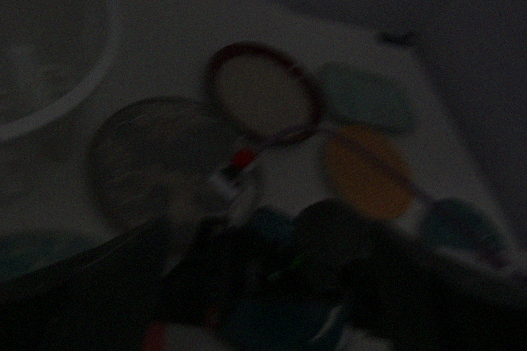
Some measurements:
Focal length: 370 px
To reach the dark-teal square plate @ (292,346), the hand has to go right.
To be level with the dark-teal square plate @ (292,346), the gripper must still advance 4.3 cm.
